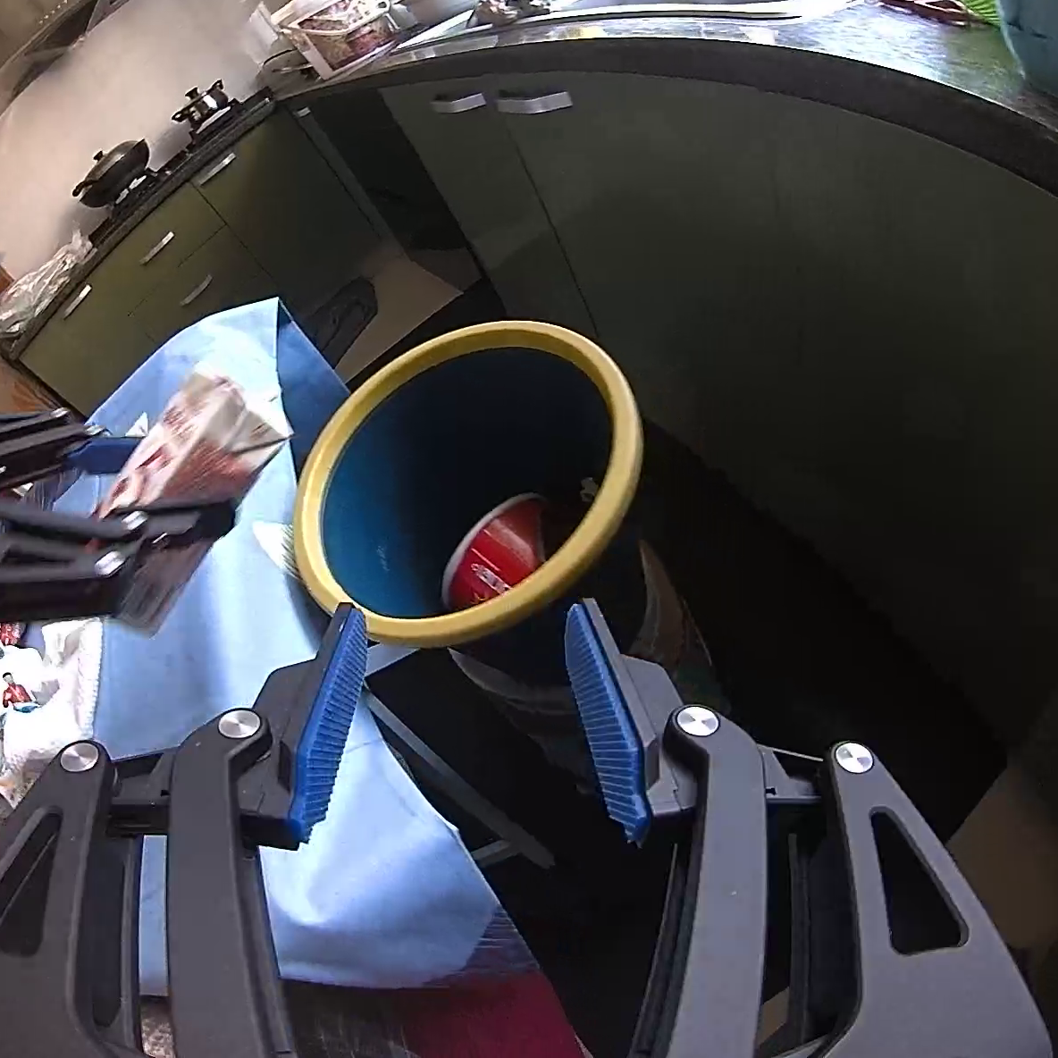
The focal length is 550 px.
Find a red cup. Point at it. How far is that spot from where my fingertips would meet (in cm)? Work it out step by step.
Where the fingertips would meet: at (460, 637), depth ≈ 12.9 cm
Red cup: at (500, 554), depth ≈ 42.8 cm
Forward = object depth − fingertip depth = 42.8 − 12.9 = 29.9 cm
Right of the fingertips ≈ 3.4 cm
Down from the fingertips ≈ 1.7 cm
Total distance = √(forward² + right² + down²) = √(29.9² + 3.4² + 1.7²) = 30.1 cm
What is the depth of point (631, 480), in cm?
26.9
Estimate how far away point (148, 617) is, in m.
0.207
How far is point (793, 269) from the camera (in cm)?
38.7
